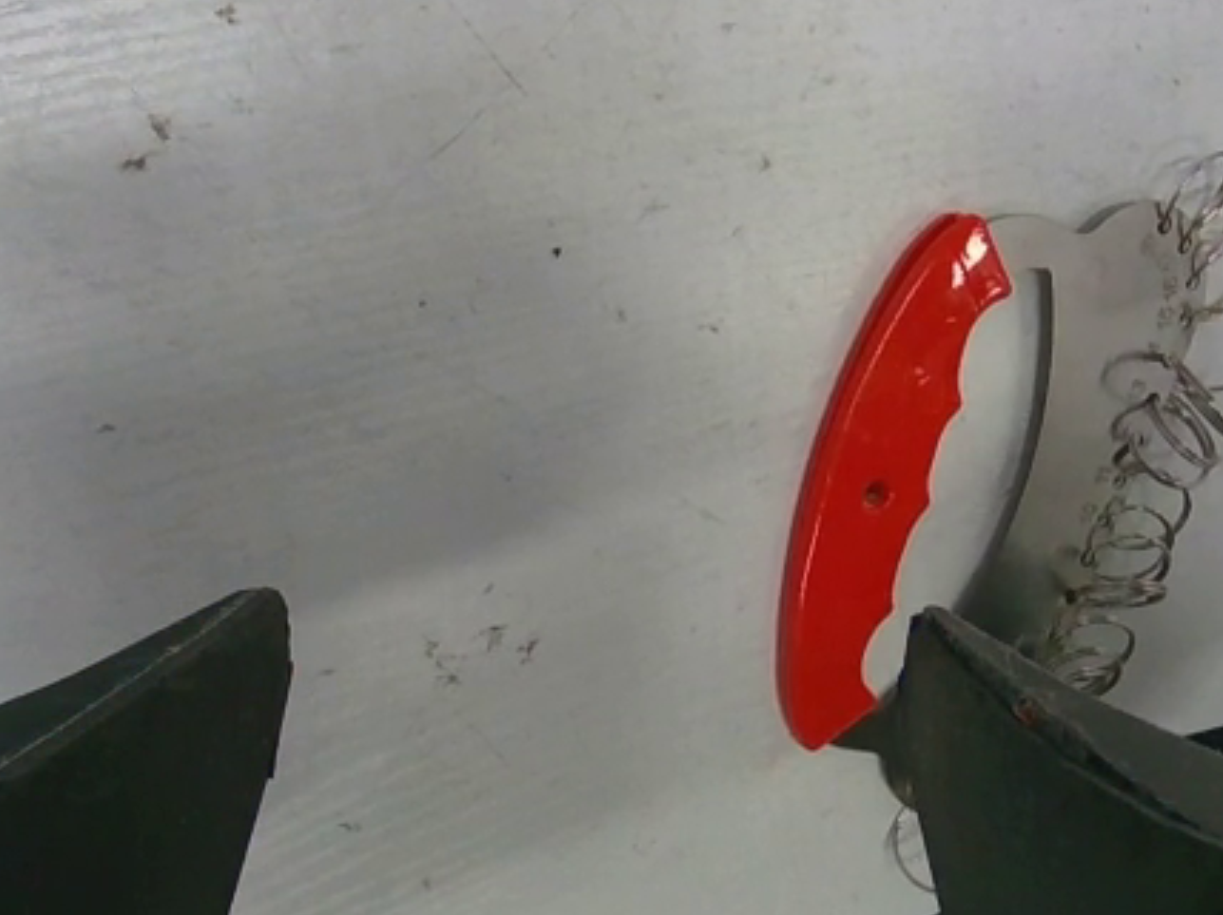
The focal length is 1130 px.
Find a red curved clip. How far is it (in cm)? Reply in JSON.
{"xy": [865, 497], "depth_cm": 24.2}
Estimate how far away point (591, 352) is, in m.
0.206
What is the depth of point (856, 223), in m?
0.223
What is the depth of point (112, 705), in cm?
10.1
